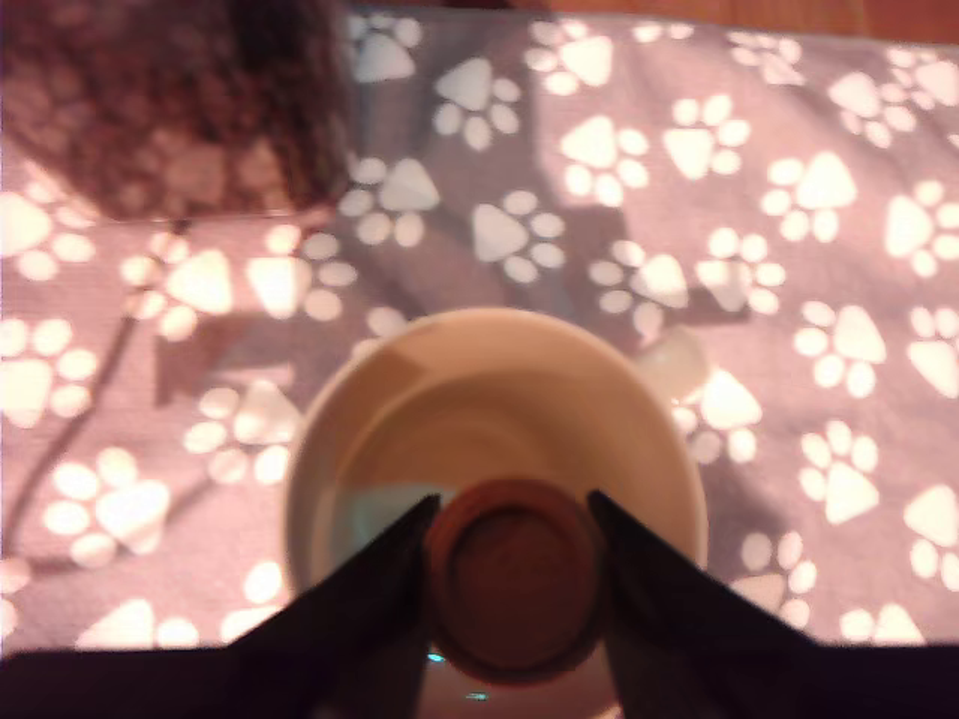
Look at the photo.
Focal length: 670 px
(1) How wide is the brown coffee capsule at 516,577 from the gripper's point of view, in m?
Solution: 0.026 m or so.
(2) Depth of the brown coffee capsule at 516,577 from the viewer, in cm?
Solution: Depth: 9.9 cm.
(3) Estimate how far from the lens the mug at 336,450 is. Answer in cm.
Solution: It's 15.4 cm away.
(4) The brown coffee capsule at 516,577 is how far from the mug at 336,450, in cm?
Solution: My estimate is 6.8 cm.
